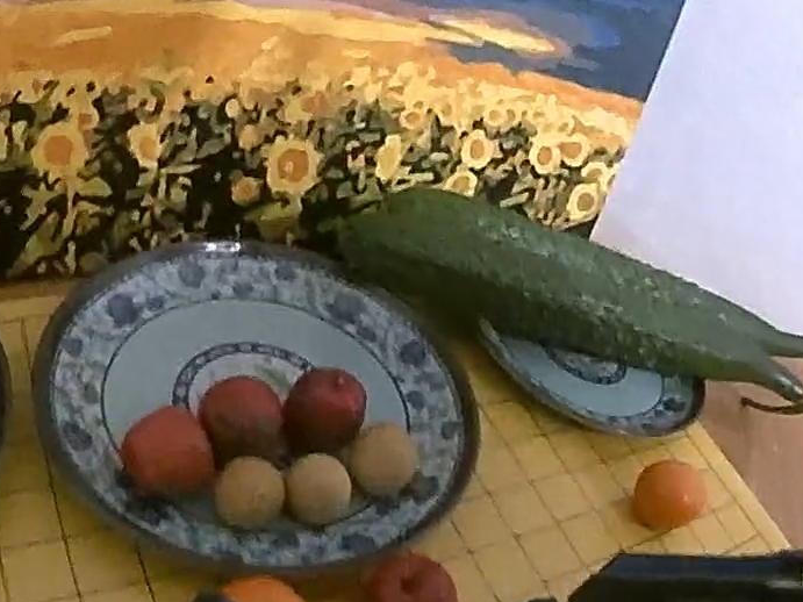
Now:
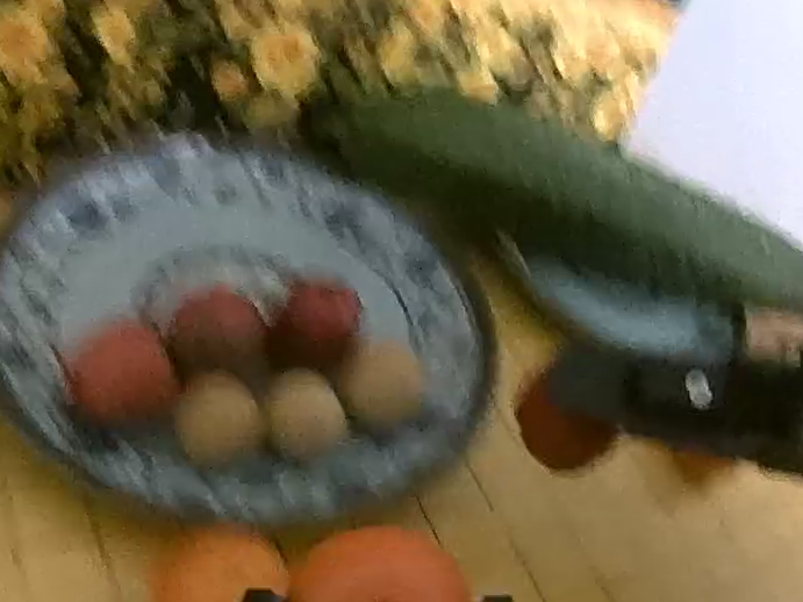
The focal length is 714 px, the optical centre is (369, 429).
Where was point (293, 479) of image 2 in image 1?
[311, 537]
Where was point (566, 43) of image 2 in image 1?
[540, 141]
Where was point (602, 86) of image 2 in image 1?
[574, 177]
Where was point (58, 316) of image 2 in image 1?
[106, 398]
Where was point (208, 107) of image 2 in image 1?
[225, 211]
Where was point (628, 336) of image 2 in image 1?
[595, 408]
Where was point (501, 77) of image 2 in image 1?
[481, 174]
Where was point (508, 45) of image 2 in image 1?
[487, 147]
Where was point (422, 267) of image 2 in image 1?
[413, 355]
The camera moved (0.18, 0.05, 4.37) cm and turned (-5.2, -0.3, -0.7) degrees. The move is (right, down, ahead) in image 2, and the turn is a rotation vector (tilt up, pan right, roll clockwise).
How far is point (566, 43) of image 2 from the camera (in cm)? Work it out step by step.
In image 1: (540, 141)
Lens distortion: too large to triangulate
Depth by eye ≈ 31.1 cm
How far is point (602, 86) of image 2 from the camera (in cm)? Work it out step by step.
In image 1: (574, 177)
Lens distortion: too large to triangulate
Depth by eye ≈ 34.1 cm
